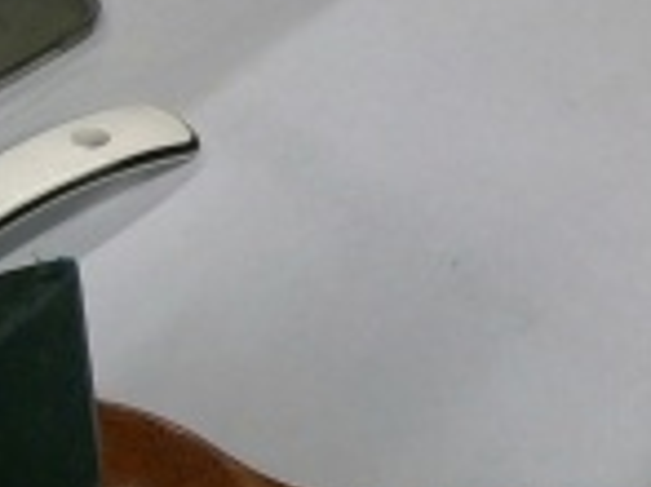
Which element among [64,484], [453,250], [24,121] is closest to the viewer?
[64,484]

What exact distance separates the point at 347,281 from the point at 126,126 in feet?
0.17

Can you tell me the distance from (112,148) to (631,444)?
105 mm

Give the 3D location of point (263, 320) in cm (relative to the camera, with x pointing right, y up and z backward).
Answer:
(-1.0, -1.3, -17.0)

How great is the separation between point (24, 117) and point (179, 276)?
2.04 inches

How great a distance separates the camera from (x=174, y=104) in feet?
0.67

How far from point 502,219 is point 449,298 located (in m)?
0.02

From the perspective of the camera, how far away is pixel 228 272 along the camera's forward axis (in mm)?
177

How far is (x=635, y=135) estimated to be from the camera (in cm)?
19.8

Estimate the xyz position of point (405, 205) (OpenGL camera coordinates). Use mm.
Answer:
(16, 7, -186)

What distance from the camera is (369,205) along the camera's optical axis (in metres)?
0.19

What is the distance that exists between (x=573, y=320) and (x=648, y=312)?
0.01m

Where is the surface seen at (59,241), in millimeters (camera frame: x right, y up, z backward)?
(-47, 0, -182)

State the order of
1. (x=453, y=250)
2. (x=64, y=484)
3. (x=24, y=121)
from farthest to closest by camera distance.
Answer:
(x=24, y=121), (x=453, y=250), (x=64, y=484)

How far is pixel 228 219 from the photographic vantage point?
0.606 feet

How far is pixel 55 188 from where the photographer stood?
0.17m

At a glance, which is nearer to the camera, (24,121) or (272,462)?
(272,462)

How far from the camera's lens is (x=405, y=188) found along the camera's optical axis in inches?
7.43

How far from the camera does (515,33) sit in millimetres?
218

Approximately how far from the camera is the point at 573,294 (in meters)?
0.17

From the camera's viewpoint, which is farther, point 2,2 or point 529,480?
point 2,2

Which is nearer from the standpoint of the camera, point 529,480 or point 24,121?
point 529,480

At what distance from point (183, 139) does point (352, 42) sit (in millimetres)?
49
